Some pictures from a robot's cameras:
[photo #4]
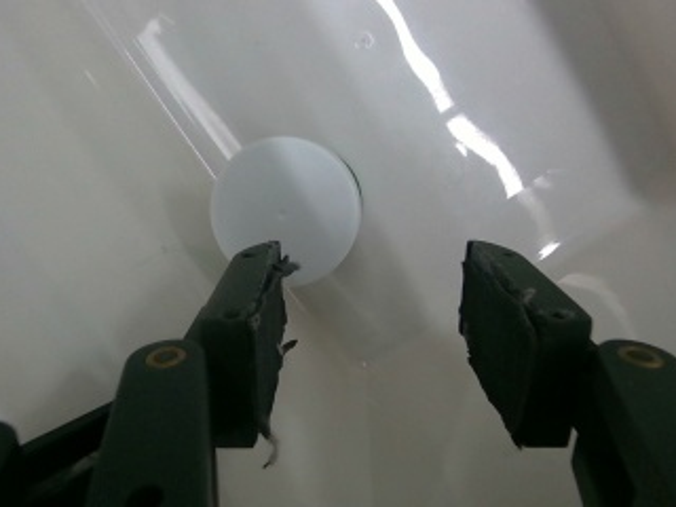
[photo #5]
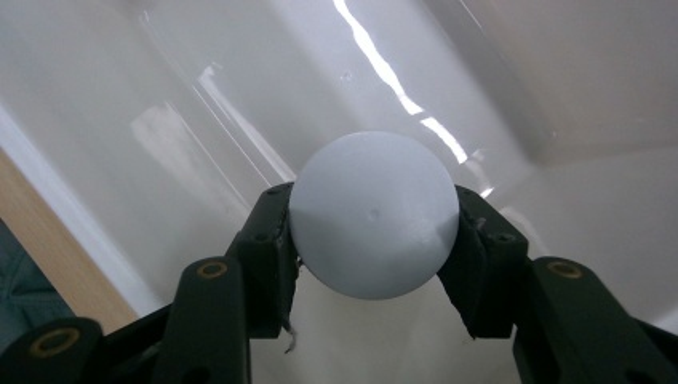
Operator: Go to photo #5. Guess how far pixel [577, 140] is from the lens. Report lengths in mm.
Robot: 196
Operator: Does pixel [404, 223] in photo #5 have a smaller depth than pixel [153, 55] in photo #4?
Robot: Yes.
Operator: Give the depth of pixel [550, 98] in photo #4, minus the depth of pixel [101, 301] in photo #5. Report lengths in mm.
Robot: -56
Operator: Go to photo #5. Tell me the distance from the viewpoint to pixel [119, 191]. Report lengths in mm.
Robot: 214
